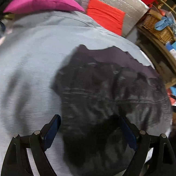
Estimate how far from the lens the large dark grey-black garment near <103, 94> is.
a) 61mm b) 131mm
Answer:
b
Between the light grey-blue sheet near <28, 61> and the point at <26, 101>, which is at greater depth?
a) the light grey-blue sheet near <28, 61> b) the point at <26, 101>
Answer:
a
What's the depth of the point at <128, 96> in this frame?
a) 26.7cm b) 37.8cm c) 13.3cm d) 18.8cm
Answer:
c
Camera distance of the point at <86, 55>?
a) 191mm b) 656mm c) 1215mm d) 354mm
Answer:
a
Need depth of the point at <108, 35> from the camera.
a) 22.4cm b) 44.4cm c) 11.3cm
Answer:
b
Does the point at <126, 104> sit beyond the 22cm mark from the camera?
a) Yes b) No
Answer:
b
